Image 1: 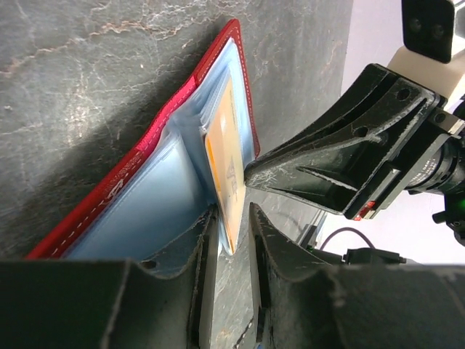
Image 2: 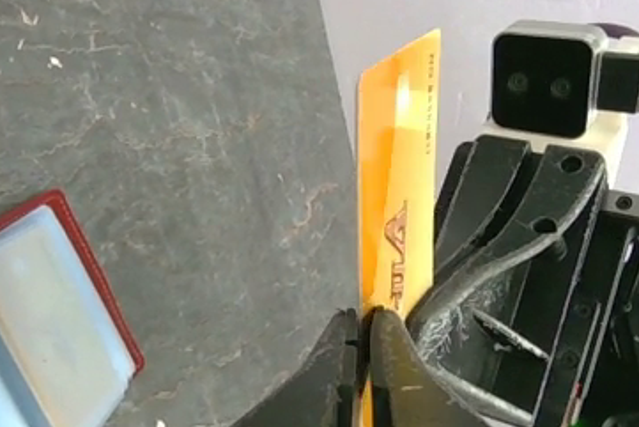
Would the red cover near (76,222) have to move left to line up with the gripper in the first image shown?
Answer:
no
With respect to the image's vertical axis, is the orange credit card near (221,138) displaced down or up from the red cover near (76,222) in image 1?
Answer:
up
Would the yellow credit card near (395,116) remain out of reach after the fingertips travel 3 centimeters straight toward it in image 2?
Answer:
yes
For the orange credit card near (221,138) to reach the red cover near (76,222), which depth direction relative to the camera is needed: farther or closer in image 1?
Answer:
closer
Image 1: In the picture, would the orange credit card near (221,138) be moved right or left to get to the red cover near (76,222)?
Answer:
left
